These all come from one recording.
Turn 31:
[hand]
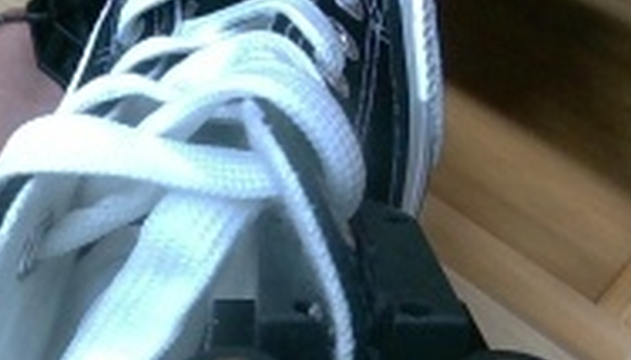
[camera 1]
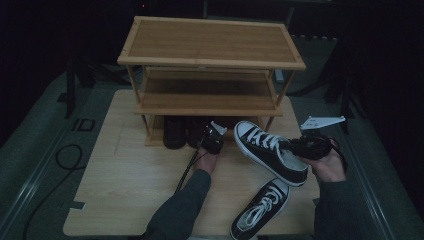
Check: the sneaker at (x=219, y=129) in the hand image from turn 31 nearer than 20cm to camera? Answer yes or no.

Yes.

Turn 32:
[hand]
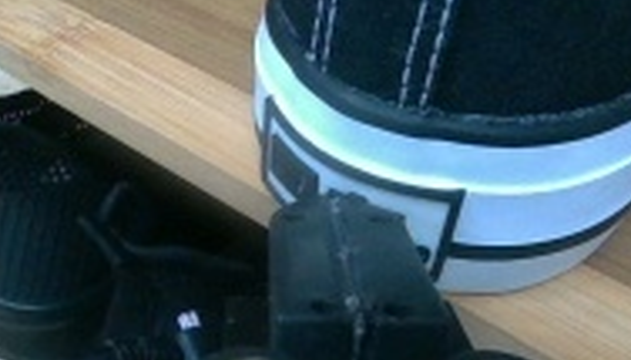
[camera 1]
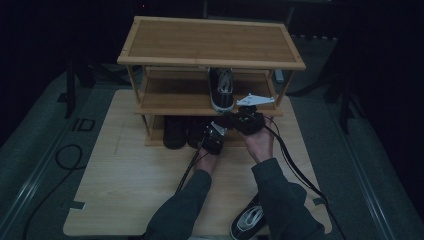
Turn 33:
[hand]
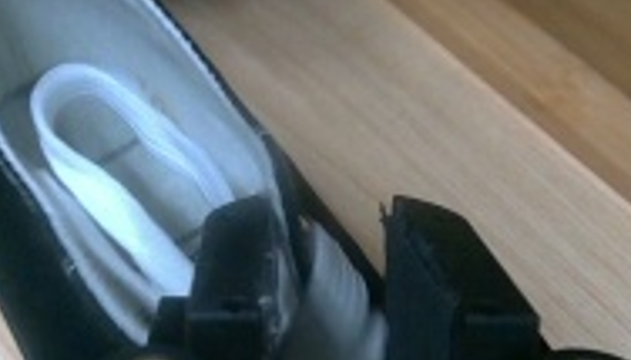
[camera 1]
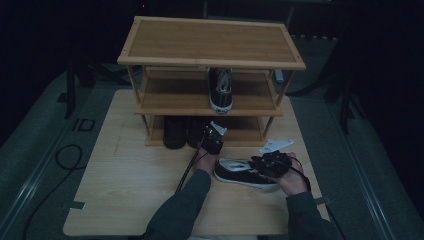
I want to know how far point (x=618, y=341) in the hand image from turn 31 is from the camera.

29.0cm.

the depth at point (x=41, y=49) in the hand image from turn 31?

27.3cm.

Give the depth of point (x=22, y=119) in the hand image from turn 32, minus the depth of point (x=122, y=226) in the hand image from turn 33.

11.8cm.

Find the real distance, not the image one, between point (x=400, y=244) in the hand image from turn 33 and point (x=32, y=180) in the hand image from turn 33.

6.8cm.

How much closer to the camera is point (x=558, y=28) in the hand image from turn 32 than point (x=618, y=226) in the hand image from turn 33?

11.4cm.

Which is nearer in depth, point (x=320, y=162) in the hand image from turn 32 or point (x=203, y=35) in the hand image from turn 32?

Point (x=320, y=162) in the hand image from turn 32.

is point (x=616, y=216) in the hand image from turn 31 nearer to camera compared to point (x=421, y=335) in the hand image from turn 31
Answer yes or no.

No.

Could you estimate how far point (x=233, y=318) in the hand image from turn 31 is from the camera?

8.8cm.

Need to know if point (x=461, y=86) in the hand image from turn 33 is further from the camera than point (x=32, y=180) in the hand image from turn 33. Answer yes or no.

Yes.

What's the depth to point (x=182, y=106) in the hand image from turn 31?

10.6cm.

